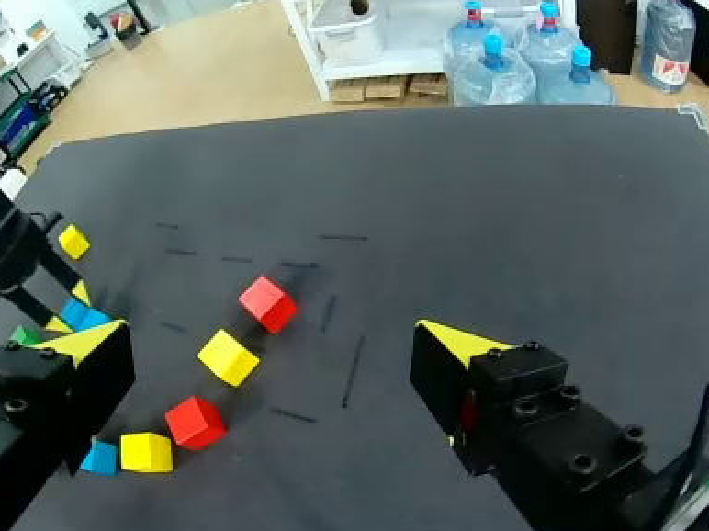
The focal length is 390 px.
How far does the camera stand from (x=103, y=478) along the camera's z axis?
0.261 metres

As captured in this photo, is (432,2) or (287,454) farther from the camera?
(432,2)

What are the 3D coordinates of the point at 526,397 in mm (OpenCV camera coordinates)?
(38, 30, 75)

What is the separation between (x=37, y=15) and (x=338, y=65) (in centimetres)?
459.4

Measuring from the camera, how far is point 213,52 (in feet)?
8.113

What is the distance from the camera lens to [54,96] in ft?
10.189

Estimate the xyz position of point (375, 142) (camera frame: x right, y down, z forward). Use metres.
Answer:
(0.025, -0.131, 0.404)

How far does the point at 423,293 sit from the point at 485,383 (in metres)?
0.227

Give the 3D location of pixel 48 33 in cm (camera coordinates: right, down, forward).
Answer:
(-365.5, -268.8, 295.6)

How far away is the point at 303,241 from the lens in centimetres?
35.9

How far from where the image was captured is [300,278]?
338mm

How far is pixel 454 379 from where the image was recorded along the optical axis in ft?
0.299

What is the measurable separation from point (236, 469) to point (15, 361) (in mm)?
242

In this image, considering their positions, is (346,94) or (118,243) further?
(346,94)

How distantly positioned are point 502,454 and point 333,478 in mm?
211

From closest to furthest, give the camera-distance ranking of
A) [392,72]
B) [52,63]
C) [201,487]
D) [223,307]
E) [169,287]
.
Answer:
[201,487] → [223,307] → [169,287] → [392,72] → [52,63]

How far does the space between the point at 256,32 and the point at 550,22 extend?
2.304m

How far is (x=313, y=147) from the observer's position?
426 mm

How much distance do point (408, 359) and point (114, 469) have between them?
0.270 metres

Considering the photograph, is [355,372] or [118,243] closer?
[355,372]

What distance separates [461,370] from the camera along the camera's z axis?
0.288 feet

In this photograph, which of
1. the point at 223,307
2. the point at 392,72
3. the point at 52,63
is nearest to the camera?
the point at 223,307

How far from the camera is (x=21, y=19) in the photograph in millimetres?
2670
